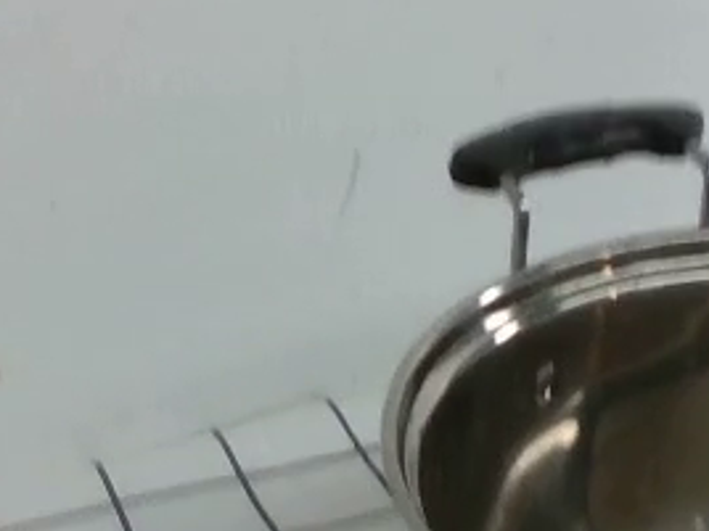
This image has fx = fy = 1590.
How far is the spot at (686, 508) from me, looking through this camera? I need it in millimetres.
Roughly 489 millimetres

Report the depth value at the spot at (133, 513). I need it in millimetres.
Roughly 566 millimetres

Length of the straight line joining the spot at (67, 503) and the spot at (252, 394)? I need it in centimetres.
Roughly 8.9 centimetres

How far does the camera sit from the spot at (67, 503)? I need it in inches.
Roughly 22.5 inches

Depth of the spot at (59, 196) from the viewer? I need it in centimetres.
Roughly 56.0 centimetres

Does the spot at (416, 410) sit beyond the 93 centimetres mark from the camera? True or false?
False

